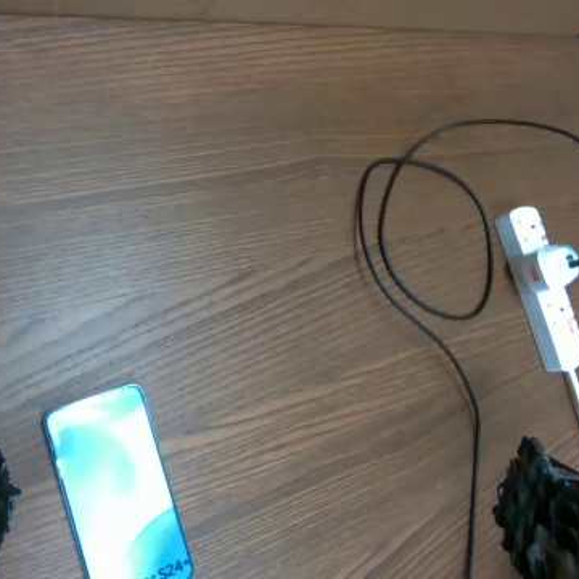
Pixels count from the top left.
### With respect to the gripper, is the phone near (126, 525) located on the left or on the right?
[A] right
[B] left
B

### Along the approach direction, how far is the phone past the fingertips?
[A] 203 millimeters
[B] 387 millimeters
A

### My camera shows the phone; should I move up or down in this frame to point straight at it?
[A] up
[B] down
B

